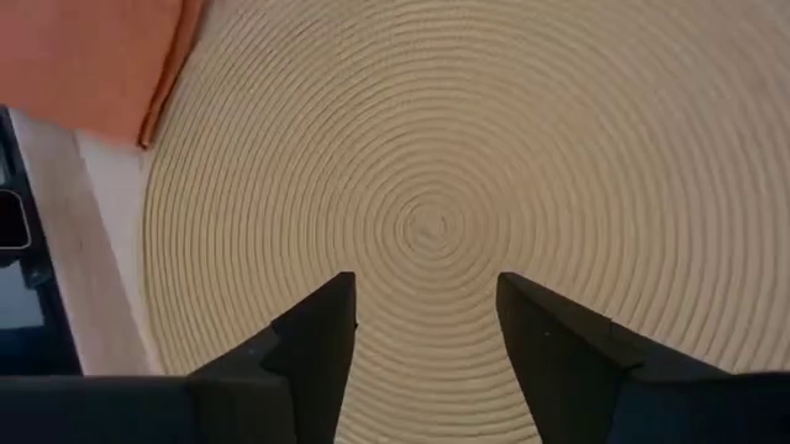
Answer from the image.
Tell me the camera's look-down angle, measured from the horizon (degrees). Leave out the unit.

75

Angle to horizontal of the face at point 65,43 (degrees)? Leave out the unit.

3

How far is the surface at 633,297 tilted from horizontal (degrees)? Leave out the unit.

1

